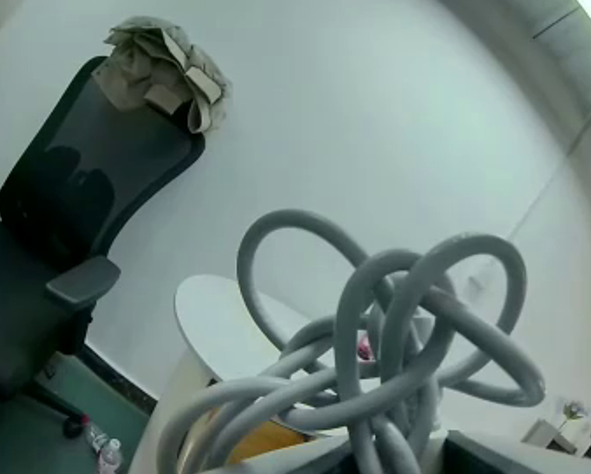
If I'm looking through this camera, how far away is pixel [306, 188]? Reply in plain English.
Answer: From the look of it, pixel [306, 188] is 967 millimeters from the camera.
How far off is pixel [465, 423] from whoever took this picture? Reply in plain English.
Answer: The camera sees pixel [465, 423] at a depth of 844 millimeters.
How far away does pixel [207, 260] sit from the point where this was shot? Reply in plain English.
Answer: Looking through the camera, pixel [207, 260] is about 972 millimeters away.
What is the true 3D distance from pixel [207, 260] to pixel [256, 185]? Reply in plain English.
Answer: A straight line from pixel [207, 260] to pixel [256, 185] would be 303 millimeters long.
Can you measure pixel [341, 316] to pixel [306, 188]? Reply in plain English.
Answer: The actual distance between pixel [341, 316] and pixel [306, 188] is close to 910 millimeters.
At what distance from the camera does pixel [451, 167] appear? Reply in plain English.
Answer: The image puts pixel [451, 167] at a depth of 935 millimeters.
Pixel [256, 185] — depth? Reply in plain English.
Answer: The depth of pixel [256, 185] is 977 millimeters.
